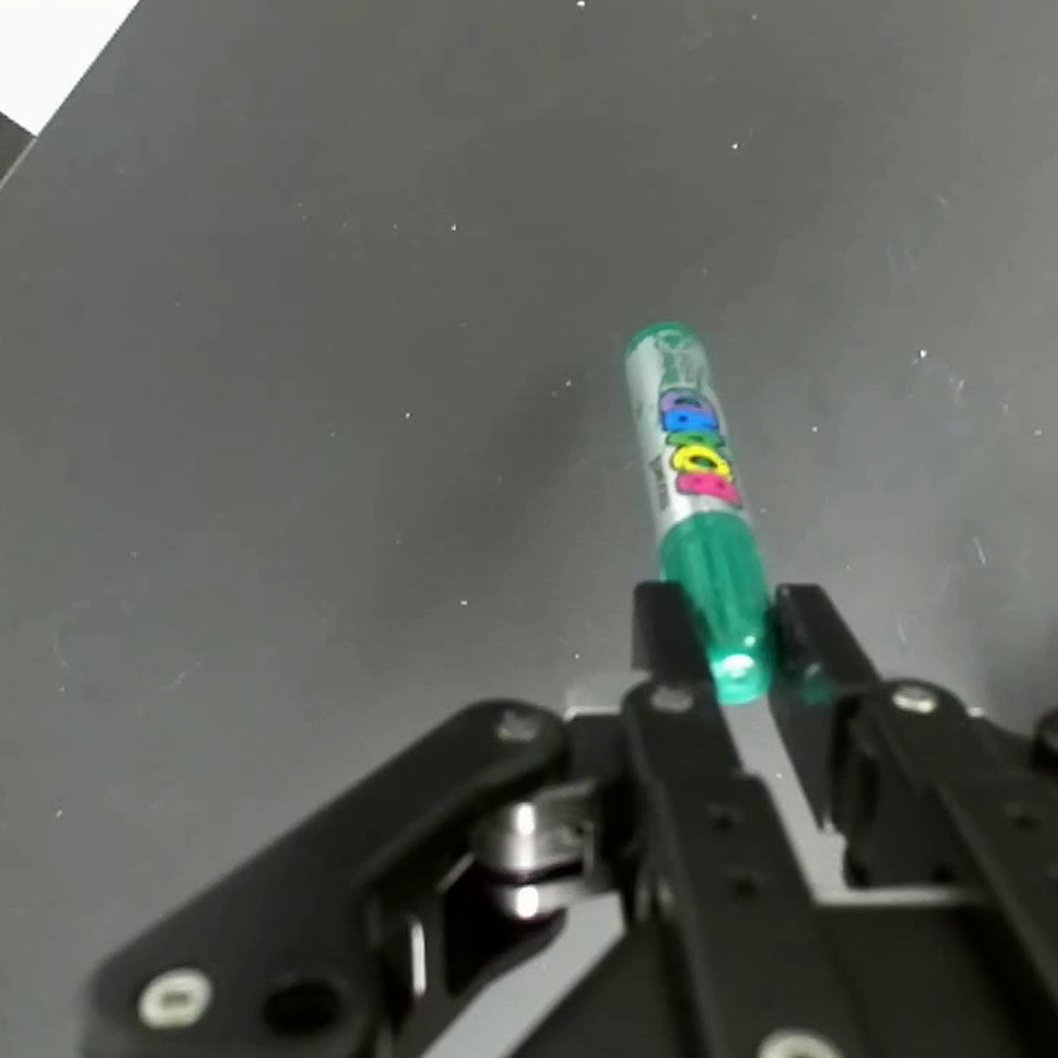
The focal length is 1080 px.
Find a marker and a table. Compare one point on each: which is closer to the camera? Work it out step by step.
Marker: pixel (695, 443), depth ≈ 20.0 cm
Table: pixel (301, 485), depth ≈ 36.7 cm
Depths: 20.0 < 36.7
Answer: marker
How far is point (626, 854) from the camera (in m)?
0.12
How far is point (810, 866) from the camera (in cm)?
33.8
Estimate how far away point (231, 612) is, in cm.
37.0
